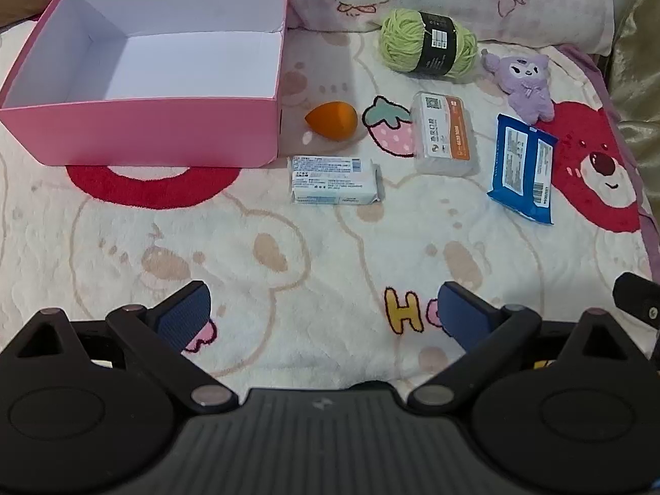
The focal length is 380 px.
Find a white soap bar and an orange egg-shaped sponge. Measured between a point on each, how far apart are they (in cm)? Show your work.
White soap bar: at (335, 181), depth ≈ 35.6 cm
Orange egg-shaped sponge: at (332, 120), depth ≈ 37.5 cm
Gap across the image ≈ 6.2 cm
Depth gap = 37.5 − 35.6 = 1.9 cm
Total distance = √(gap across the image² + depth gap²) = √(6.2² + 1.9²) = 6.5 cm
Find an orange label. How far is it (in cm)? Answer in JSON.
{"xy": [441, 133], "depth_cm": 37.6}
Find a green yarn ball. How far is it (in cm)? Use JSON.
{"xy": [428, 44], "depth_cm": 39.2}
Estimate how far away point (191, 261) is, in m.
0.33
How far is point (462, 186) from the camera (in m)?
0.38
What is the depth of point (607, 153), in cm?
41.7
